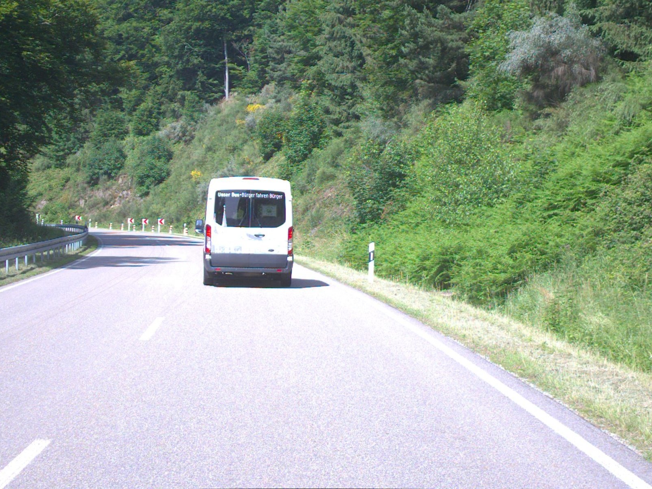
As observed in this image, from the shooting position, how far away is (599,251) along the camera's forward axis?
85.8 feet

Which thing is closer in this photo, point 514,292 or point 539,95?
point 514,292

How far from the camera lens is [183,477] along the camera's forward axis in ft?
27.5

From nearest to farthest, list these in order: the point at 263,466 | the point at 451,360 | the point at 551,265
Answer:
the point at 263,466
the point at 451,360
the point at 551,265

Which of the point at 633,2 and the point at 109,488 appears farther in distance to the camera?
the point at 633,2

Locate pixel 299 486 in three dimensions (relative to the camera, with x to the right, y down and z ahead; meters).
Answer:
(-0.16, 1.39, 8.06)

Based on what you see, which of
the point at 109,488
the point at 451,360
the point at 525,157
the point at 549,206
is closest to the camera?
the point at 109,488

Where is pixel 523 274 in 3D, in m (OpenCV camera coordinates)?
(3.80, 0.58, 26.91)

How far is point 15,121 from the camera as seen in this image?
74.0 metres

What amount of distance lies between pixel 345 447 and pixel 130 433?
1.59 m

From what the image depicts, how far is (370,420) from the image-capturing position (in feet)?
35.5

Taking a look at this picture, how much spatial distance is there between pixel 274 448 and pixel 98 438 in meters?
1.33

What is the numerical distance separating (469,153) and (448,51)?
33285 millimetres

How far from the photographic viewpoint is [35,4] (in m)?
69.5

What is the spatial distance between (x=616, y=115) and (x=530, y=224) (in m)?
5.42

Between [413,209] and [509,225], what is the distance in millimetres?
17531

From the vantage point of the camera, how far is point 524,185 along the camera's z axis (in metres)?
38.6

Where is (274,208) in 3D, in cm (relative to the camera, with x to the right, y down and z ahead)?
(-110, -78, 3017)

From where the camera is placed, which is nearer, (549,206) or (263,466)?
(263,466)

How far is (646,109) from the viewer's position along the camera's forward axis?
34.4 metres

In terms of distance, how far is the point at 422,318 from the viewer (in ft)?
72.8

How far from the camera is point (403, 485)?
26.7ft

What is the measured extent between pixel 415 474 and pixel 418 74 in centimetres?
7200
